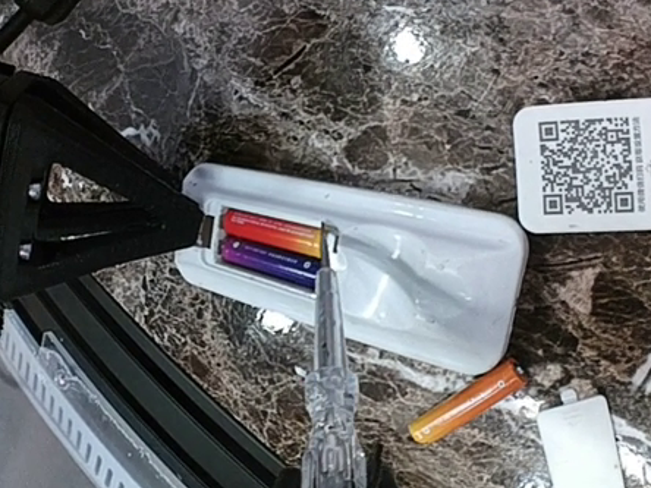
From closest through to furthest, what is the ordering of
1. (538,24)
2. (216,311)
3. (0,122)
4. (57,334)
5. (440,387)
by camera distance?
(0,122), (538,24), (440,387), (216,311), (57,334)

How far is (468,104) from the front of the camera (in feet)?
0.505

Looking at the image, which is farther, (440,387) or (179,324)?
(179,324)

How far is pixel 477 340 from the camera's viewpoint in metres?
0.142

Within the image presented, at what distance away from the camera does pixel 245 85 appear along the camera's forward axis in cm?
19.5

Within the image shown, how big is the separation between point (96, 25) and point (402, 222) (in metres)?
0.215

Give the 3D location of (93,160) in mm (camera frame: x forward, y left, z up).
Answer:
(144, 72, 26)

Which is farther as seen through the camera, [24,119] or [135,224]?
[135,224]

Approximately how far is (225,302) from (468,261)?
0.109 m

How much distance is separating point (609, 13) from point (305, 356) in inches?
6.38

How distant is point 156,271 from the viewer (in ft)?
0.745

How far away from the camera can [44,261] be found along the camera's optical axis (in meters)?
0.149

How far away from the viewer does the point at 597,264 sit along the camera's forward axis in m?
0.138

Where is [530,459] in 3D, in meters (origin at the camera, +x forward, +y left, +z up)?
(0.150, -0.069, -0.073)

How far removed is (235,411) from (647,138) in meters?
0.188

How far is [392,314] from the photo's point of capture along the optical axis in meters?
0.151

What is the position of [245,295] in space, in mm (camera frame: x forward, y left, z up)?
(181, 29, -19)

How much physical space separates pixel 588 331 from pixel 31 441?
1.192 feet

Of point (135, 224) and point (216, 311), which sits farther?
point (216, 311)

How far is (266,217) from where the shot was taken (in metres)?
0.170

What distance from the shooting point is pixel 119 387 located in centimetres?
25.0

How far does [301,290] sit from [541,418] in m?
0.090

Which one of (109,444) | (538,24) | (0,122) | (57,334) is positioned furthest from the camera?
(57,334)
